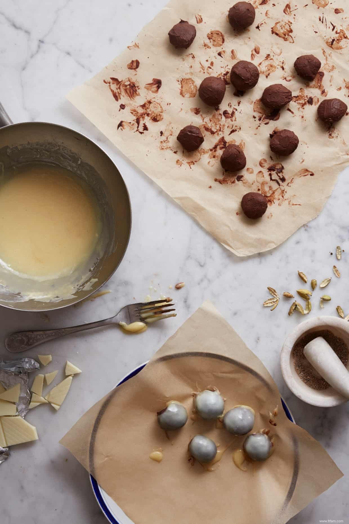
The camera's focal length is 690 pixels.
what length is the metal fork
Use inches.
7.4 in
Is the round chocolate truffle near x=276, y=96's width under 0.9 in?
No
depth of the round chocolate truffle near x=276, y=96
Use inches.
29.8 in
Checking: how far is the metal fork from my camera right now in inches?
29.6 in
